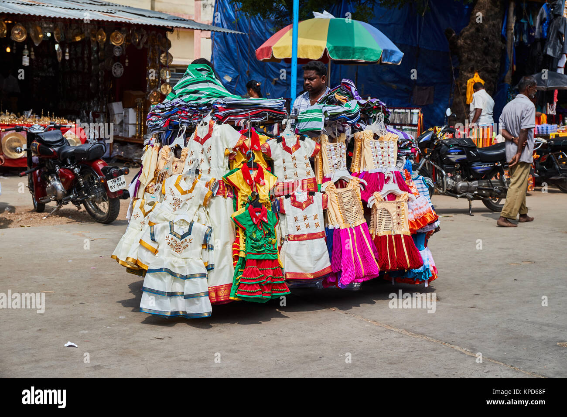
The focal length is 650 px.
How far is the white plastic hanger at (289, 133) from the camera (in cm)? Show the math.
Opposite edges: (283, 119), (294, 144)
Physical size ~ 21.5 cm
Size in the image = sqrt((294 - 283)**2 + (144 - 119)**2) = 27 px
Distance = focal length * physical size / size in the image = 650 * 21.5 / 27 = 517.6 cm
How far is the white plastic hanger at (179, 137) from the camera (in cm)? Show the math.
Opposite edges: (182, 125), (182, 149)
Physical size ~ 19.7 cm
Size in the image = 149 - 125 = 24 px
Distance = focal length * physical size / size in the image = 650 * 19.7 / 24 = 533.5 cm
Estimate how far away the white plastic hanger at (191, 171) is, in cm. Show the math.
Opposite edges: (199, 161), (184, 180)
Physical size ~ 18.5 cm
Size in the image = sqrt((199 - 184)**2 + (180 - 161)**2) = 24 px
Distance = focal length * physical size / size in the image = 650 * 18.5 / 24 = 501.0 cm
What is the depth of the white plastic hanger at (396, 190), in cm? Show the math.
Opposite edges: (380, 195), (415, 196)
Physical size ~ 29.1 cm
Size in the image = sqrt((415 - 380)**2 + (196 - 195)**2) = 35 px
Distance = focal length * physical size / size in the image = 650 * 29.1 / 35 = 540.4 cm
